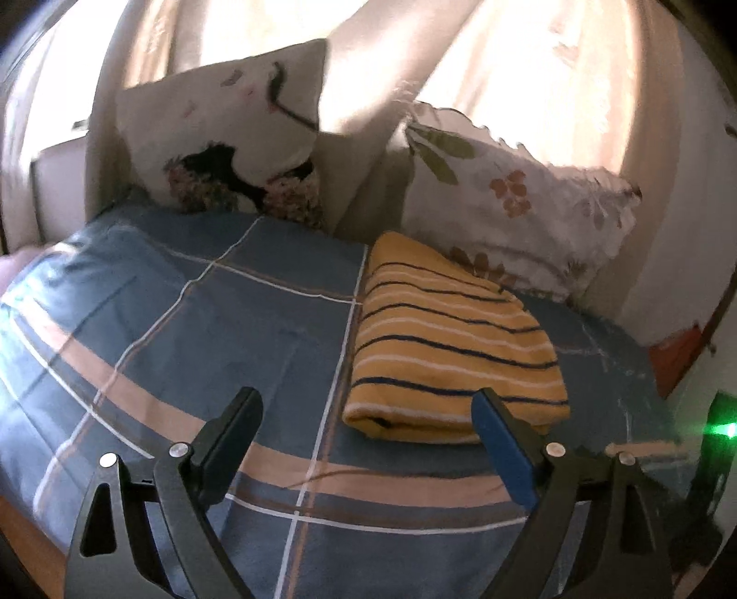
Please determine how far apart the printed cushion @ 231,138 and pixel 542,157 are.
51.1 cm
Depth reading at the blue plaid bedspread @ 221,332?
23.6 cm
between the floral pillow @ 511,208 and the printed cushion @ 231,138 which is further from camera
The floral pillow
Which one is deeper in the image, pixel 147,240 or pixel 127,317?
Pixel 147,240
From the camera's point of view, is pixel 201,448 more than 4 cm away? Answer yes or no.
Yes
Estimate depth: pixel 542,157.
38.6 cm
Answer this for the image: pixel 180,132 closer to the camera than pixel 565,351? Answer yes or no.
Yes
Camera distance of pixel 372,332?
25.1 cm
